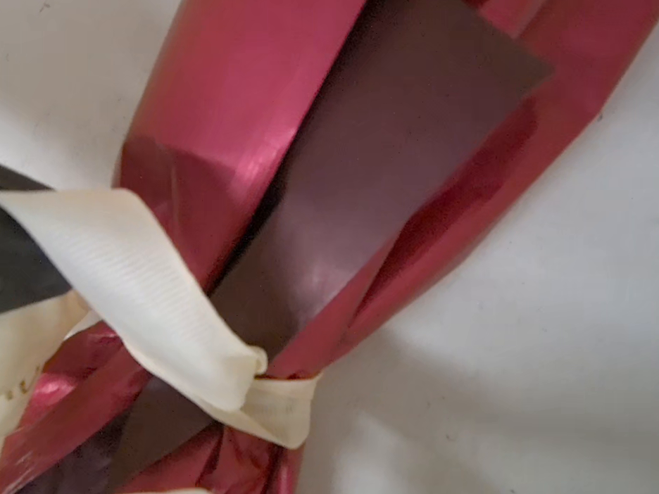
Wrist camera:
### Give me the depth of the point at 267,128. (Unit: centimetres)
9.7 cm

### Can you tell how far the point at 542,276 is from the camera? (Unit: centimetres)
14.5 cm

### Say how far the point at 267,128 is from the point at 542,276. (Unit: centimetres)
9.0 cm

